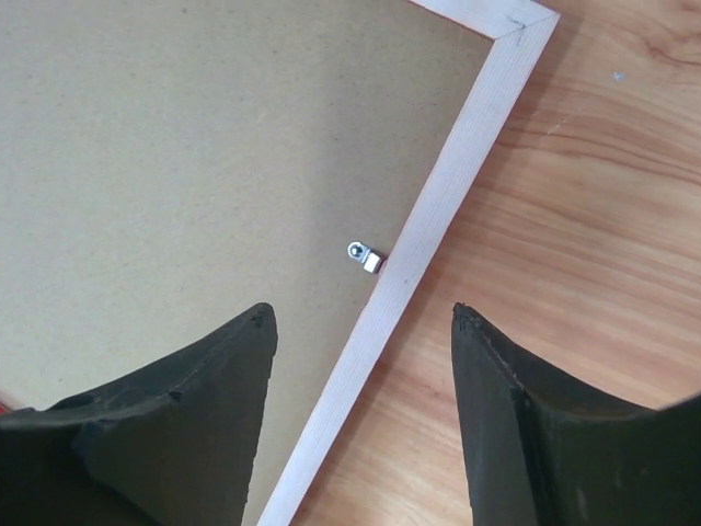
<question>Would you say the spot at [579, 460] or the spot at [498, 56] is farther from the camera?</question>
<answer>spot at [498, 56]</answer>
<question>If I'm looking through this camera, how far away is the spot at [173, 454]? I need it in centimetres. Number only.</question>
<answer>8.1</answer>
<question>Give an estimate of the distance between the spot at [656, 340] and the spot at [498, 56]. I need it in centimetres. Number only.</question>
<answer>12.7</answer>
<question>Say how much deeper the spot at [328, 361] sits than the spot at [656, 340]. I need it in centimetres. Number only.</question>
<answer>4.9</answer>
